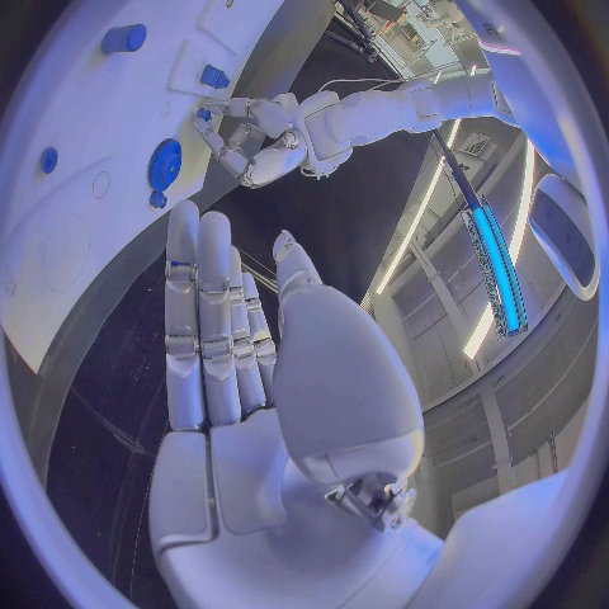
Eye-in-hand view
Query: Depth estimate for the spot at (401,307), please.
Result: About 2773 millimetres.
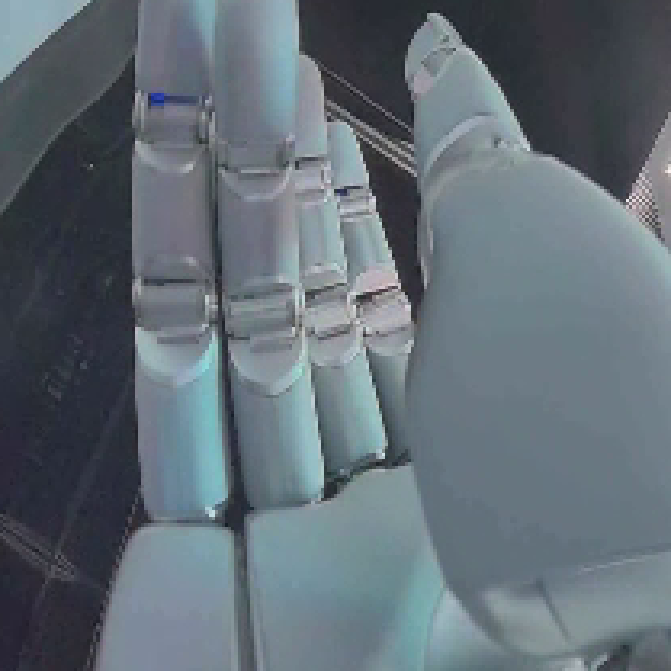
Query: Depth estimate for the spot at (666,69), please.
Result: About 789 millimetres.
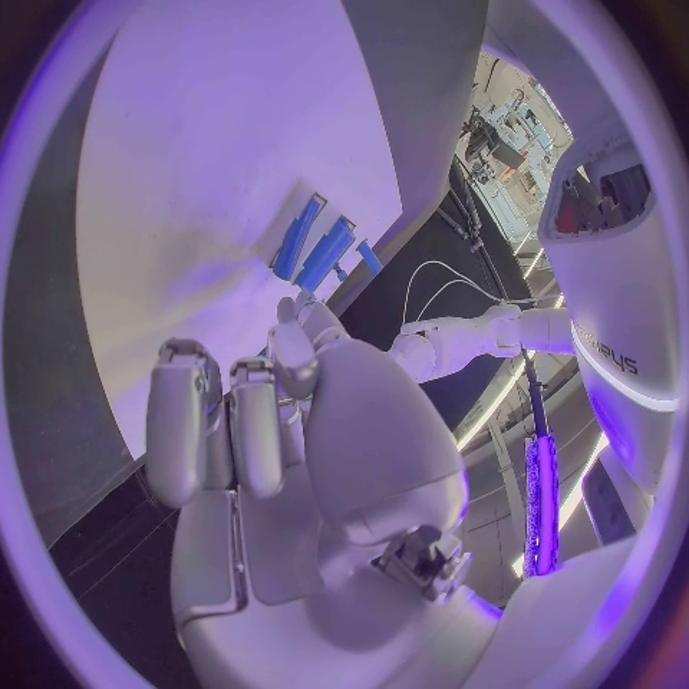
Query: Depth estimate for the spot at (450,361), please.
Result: About 389 millimetres.
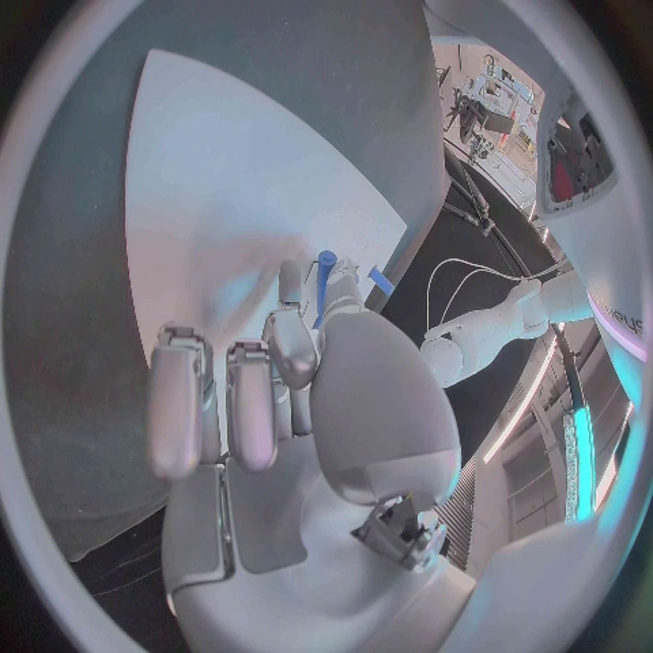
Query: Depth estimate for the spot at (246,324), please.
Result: About 133 millimetres.
